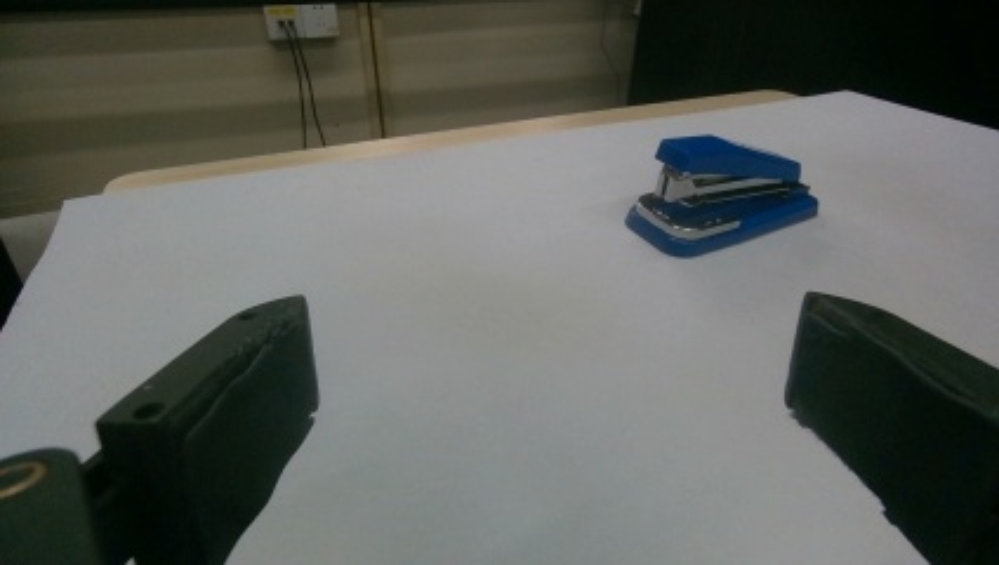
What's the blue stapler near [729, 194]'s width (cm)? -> To grasp the blue stapler near [729, 194], the gripper must open about 6.3 centimeters.
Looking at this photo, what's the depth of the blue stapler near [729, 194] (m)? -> From the viewpoint of this photo, the blue stapler near [729, 194] is 0.318 meters away.
